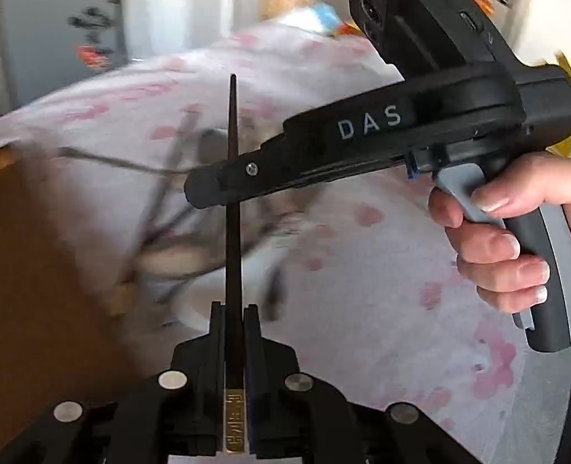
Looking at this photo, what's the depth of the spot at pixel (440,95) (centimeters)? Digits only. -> 8.4
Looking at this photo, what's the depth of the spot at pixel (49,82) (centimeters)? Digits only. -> 68.2
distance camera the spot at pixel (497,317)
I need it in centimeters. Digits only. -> 23.3
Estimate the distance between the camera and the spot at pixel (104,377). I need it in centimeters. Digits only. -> 15.0
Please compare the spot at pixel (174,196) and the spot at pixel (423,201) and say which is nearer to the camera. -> spot at pixel (174,196)
